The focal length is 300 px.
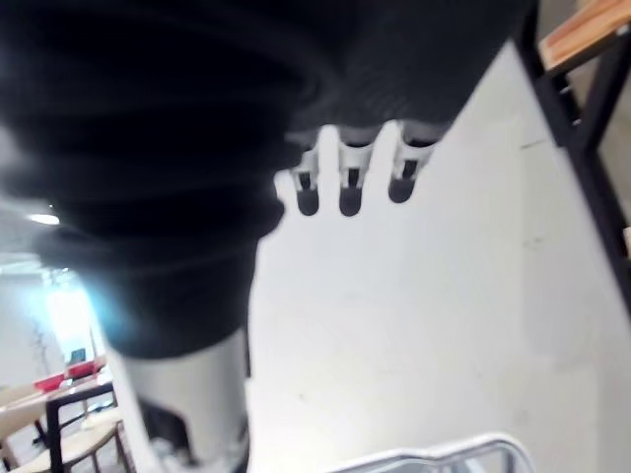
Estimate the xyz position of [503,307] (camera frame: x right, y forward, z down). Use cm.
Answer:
(34.4, 52.4, 10.5)

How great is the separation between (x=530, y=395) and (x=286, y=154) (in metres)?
0.646

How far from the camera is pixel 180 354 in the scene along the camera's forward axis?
0.219 ft

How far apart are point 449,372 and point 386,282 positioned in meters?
0.188

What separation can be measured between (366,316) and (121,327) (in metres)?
0.519

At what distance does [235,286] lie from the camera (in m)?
0.069

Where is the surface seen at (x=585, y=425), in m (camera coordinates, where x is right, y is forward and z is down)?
(0.471, 0.493, 0.301)

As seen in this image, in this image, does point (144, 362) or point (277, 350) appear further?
point (277, 350)

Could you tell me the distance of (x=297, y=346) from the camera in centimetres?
55.8

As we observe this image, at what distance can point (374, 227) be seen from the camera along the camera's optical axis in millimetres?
562

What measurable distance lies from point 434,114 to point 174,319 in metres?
0.083

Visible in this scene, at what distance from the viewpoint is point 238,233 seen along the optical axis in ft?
0.209

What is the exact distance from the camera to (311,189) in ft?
0.526

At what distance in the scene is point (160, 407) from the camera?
0.070 metres

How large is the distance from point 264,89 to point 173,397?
0.070 metres

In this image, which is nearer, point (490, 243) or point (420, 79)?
point (420, 79)

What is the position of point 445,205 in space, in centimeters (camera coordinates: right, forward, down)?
(25.5, 55.3, -7.9)

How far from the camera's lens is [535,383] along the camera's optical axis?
506 mm

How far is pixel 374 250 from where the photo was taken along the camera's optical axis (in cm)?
55.8

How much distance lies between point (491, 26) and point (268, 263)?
534 mm

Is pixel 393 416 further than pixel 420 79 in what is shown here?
Yes
